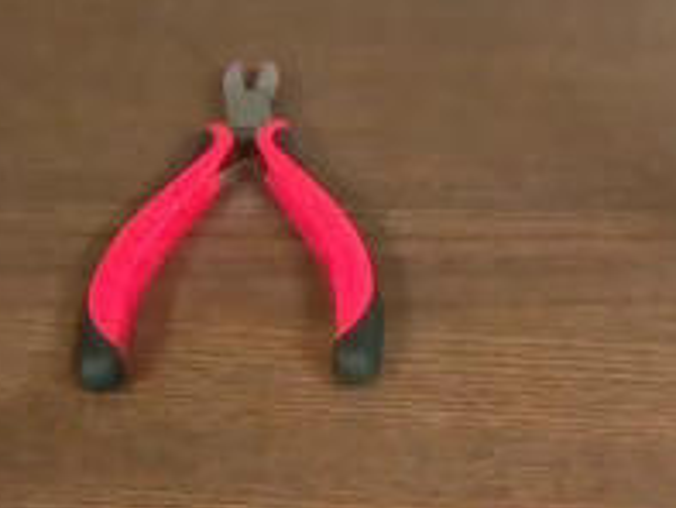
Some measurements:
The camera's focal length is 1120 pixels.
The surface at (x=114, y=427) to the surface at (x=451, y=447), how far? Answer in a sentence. That's roughly 7.6 centimeters.
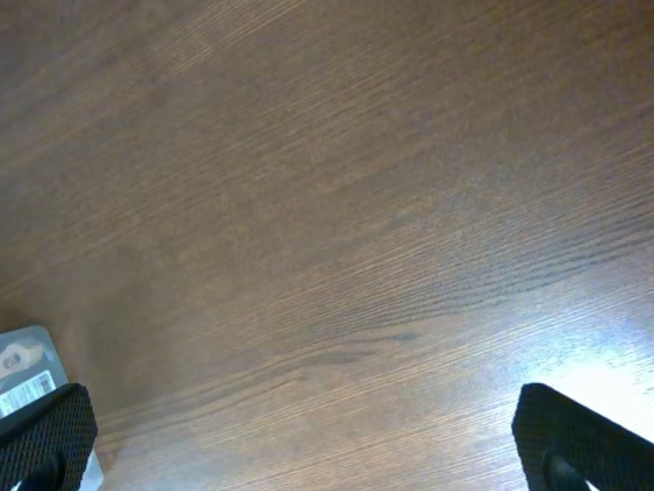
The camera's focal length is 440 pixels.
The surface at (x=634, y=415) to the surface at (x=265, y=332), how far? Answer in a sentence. That's roughly 29.1 centimeters.
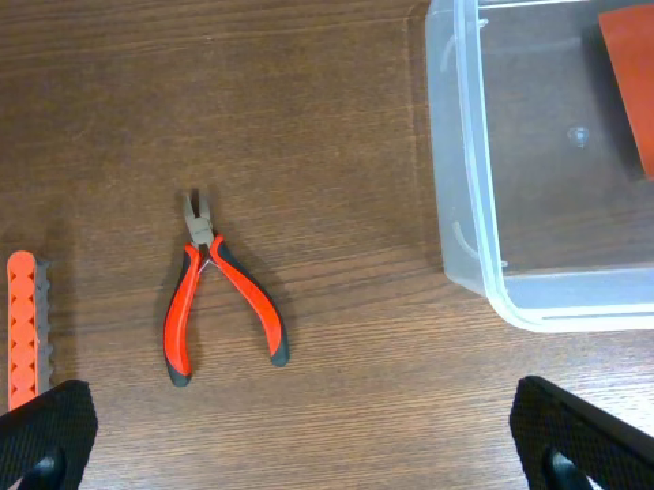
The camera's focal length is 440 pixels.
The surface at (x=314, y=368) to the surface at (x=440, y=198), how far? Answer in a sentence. That's roughly 12.4 centimeters.
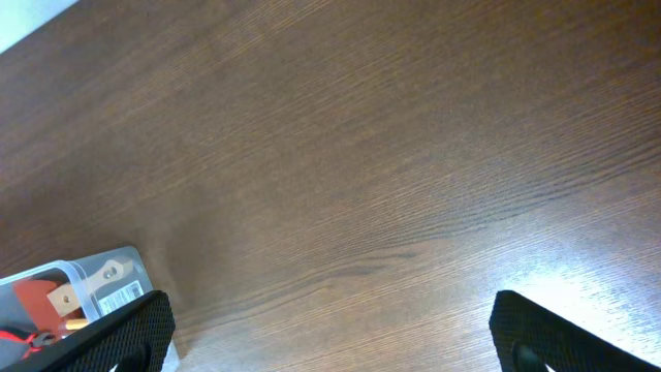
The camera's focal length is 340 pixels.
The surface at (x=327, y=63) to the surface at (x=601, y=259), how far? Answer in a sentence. That's roughly 33.4 centimeters.
